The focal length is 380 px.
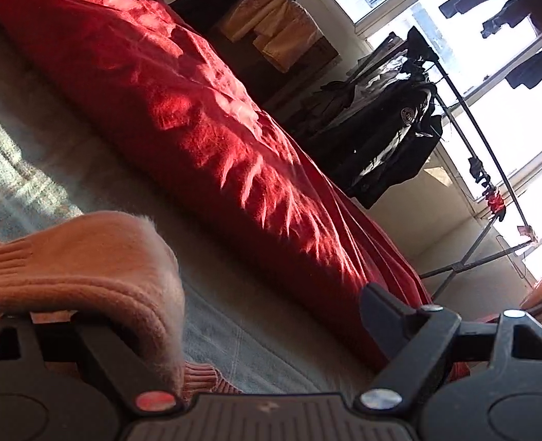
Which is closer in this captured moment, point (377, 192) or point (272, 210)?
point (272, 210)

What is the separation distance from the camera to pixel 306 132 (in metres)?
1.774

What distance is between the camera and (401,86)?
54.36 inches

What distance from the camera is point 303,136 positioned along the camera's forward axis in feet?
5.797

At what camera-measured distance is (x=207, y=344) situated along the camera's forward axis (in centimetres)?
41.7

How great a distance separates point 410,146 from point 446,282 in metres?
0.954

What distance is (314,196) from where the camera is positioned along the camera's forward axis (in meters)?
0.799

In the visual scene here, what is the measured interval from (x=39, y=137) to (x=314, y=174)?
0.627 m

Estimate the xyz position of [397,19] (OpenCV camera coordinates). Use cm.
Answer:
(75.3, -117.2, 194.5)

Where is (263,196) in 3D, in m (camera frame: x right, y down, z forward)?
(-0.012, -0.036, 0.581)

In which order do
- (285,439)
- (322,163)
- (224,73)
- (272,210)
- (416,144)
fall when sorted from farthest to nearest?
(416,144), (322,163), (224,73), (272,210), (285,439)

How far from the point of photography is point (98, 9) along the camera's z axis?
468mm

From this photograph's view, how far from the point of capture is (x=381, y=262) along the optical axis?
2.701 feet

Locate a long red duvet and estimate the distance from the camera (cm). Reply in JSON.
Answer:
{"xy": [149, 67], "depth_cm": 50.1}

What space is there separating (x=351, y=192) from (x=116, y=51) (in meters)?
1.070

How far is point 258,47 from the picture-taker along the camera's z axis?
1.467 metres

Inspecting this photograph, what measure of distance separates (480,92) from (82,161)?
244.5 cm

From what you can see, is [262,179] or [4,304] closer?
[4,304]
